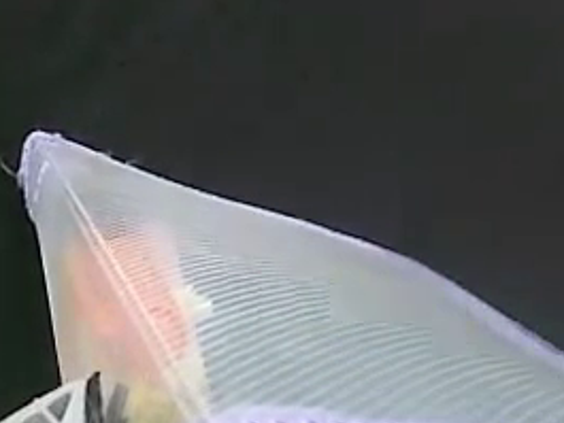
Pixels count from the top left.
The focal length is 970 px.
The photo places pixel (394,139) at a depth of 376 mm.
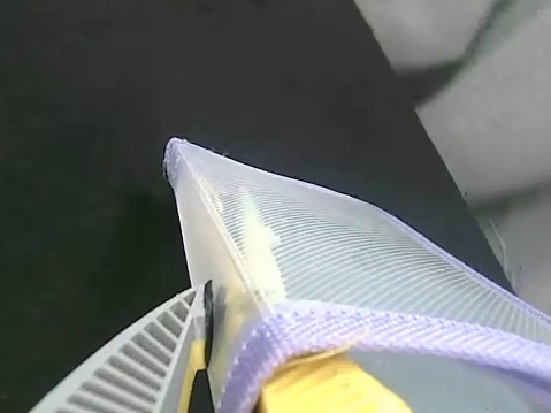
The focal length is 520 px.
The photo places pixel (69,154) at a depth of 293 mm.
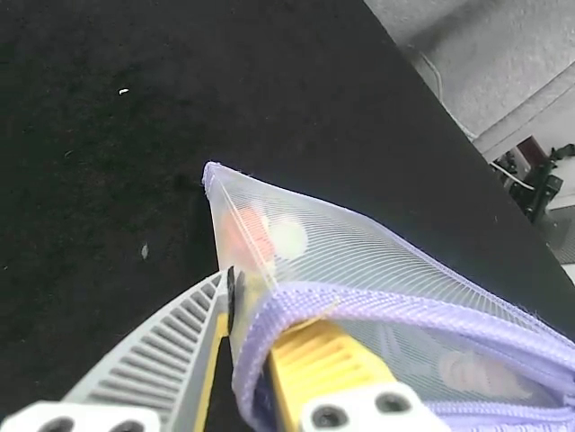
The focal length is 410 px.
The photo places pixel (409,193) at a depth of 386 mm.
